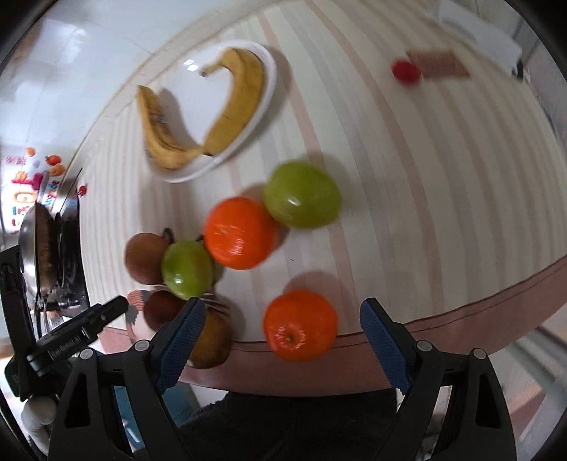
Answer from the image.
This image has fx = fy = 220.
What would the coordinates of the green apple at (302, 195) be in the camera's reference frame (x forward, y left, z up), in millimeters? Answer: (159, -15, 33)
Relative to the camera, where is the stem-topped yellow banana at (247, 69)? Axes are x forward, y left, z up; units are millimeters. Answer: (182, 37, 185)
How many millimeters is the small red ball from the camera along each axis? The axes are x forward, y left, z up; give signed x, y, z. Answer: (143, -125, 168)
